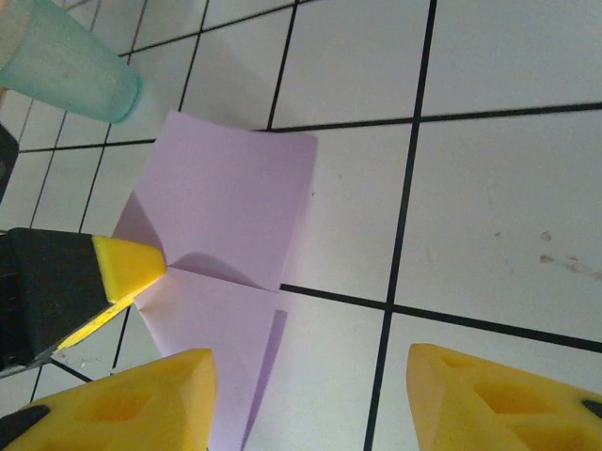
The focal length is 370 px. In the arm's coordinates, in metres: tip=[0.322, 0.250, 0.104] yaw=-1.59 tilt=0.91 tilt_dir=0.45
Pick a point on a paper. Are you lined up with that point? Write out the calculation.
Paper: pixel (218, 197)
Where the gripper would land if lowered vertically: (413, 357)
Gap right in the picture ≈ -0.109 m
Gap up in the picture ≈ 0.100 m
Picture right, in the arm's axes = (cos(yaw), sin(yaw)) = (cos(-1.59), sin(-1.59)) = (-0.019, -1.000)
Picture up, in the arm's axes = (-sin(yaw), cos(yaw)) = (1.000, -0.019)
Move = gap right × picture right + gap up × picture up = -0.109 × (-0.019, -1.000) + 0.100 × (1.000, -0.019) = (0.102, 0.107) m
Target = tip + move = (0.322, 0.250) + (0.102, 0.107) = (0.424, 0.357) m
Length of the move = √(0.102² + 0.107²) = 0.148 m
Lined up (within 0.02 m)? 0.148 ≥ 0.02, so no
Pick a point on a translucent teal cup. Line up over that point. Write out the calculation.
Translucent teal cup: pixel (53, 61)
Where the gripper would land if lowered vertically: (413, 357)
Gap right in the picture ≈ -0.218 m
Gap up in the picture ≈ 0.211 m
Picture right, in the arm's axes = (cos(yaw), sin(yaw)) = (cos(-1.59), sin(-1.59)) = (-0.019, -1.000)
Picture up, in the arm's axes = (-sin(yaw), cos(yaw)) = (1.000, -0.019)
Move = gap right × picture right + gap up × picture up = -0.218 × (-0.019, -1.000) + 0.211 × (1.000, -0.019) = (0.215, 0.214) m
Target = tip + move = (0.322, 0.250) + (0.215, 0.214) = (0.537, 0.464) m
Length of the move = √(0.215² + 0.214²) = 0.303 m
Lined up to begin with (within 0.02 m)? 0.303 ≥ 0.02, so no
